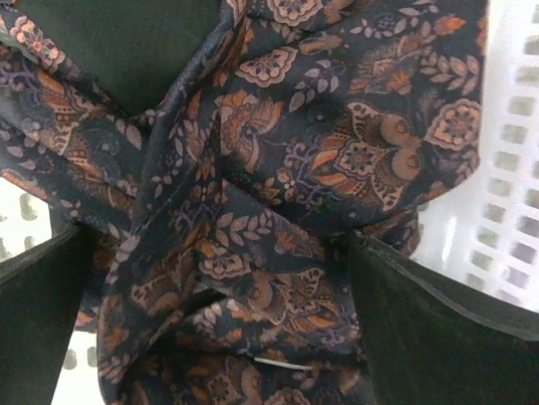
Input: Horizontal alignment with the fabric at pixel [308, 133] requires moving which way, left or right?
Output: right
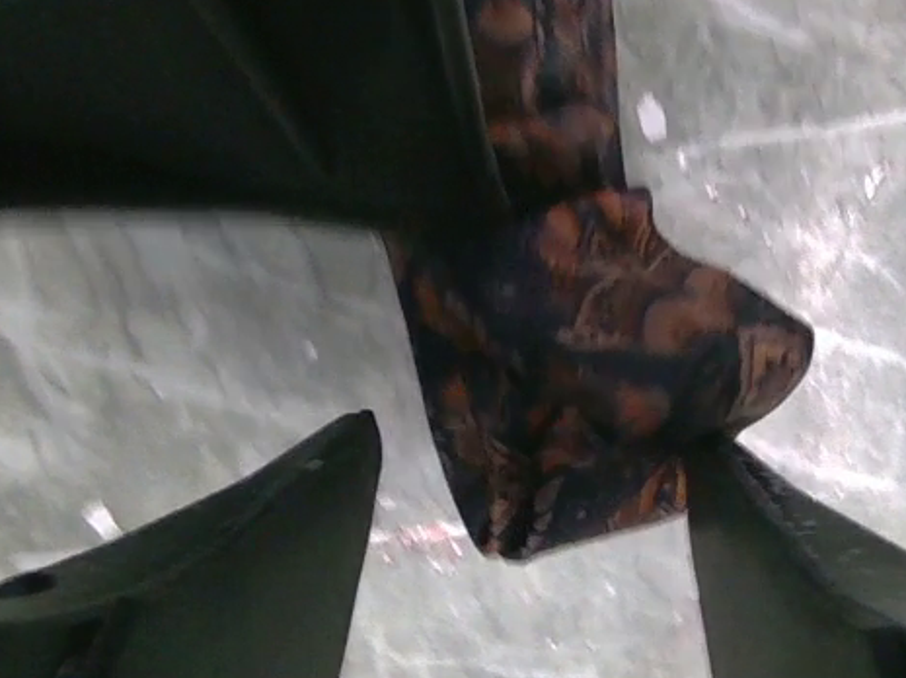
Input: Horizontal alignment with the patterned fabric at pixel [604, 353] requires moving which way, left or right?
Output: right
